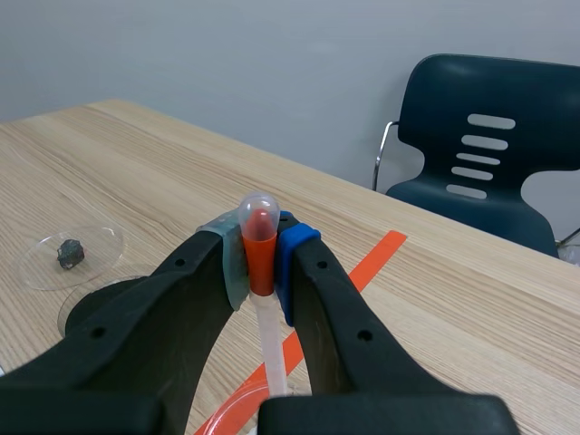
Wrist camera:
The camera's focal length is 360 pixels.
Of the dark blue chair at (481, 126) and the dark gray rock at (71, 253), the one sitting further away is the dark blue chair.
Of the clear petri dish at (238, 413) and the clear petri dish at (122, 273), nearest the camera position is the clear petri dish at (238, 413).
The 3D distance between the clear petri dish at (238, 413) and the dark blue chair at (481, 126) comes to 0.915 m.
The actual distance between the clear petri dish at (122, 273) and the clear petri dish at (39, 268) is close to 0.080 m.
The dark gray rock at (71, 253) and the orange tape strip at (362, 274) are 0.271 m apart.
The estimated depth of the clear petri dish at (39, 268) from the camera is 0.328 m.
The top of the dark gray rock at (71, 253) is 0.020 m above the table.
